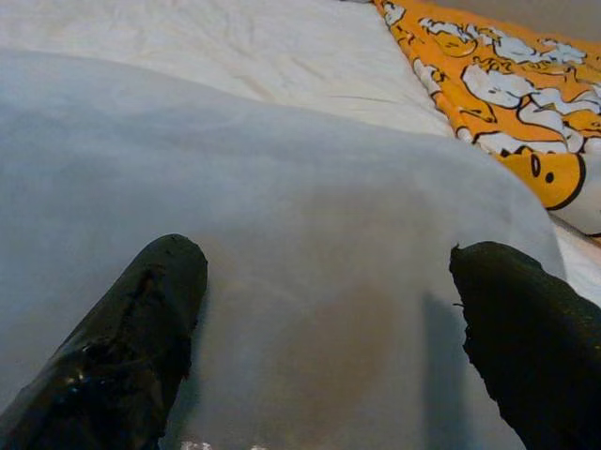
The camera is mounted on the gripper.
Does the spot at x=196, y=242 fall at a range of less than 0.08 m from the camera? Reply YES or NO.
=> NO
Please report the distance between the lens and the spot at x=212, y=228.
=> roughly 0.12 m
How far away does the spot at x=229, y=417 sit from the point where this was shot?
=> roughly 0.09 m
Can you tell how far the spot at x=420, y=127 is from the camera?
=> roughly 0.54 m
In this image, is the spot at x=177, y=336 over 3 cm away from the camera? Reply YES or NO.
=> YES
